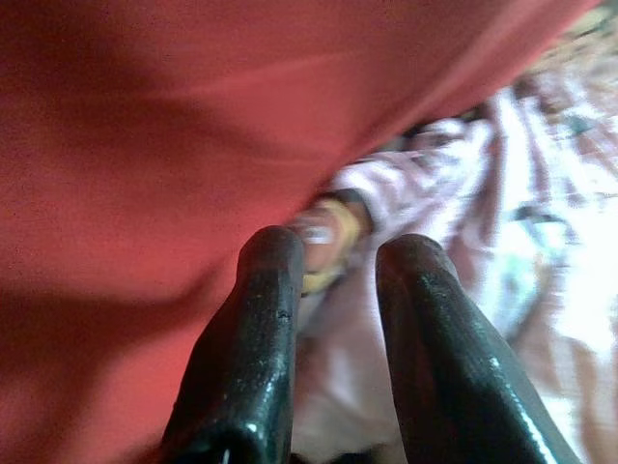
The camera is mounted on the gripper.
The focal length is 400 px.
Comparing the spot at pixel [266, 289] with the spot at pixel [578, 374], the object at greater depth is the spot at pixel [578, 374].
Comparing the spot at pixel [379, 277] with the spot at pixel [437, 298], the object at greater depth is the spot at pixel [379, 277].
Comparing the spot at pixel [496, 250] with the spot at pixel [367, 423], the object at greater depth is the spot at pixel [496, 250].
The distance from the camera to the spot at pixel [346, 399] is 24.0 centimeters.
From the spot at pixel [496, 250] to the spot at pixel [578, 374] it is 10.3 centimeters.
